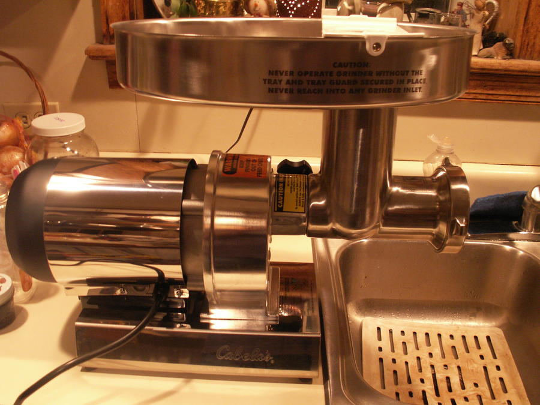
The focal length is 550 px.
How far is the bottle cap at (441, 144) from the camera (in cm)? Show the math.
Edges: (429, 139), (453, 144)
Actual size: about 4.5 cm
Size in pixels = sqrt((453 - 429)^2 + (144 - 139)^2) = 25 px
Distance from the camera = focal length * actual size / size in pixels = 550 * 4.5 / 25 = 99.0 cm
